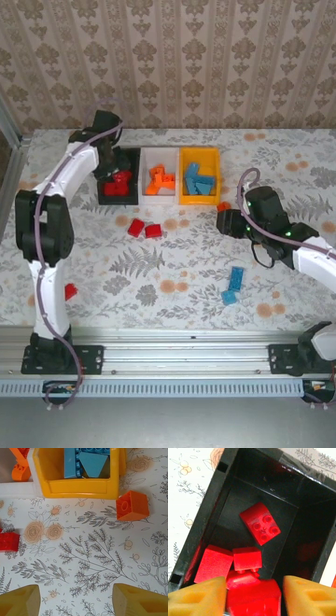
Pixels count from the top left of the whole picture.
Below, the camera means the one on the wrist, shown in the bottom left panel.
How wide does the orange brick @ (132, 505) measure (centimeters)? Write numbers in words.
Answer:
Four centimetres
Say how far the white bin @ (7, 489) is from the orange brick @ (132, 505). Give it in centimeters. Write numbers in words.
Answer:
Twenty-one centimetres
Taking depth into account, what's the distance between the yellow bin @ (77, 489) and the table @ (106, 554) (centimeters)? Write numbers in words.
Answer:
Ten centimetres
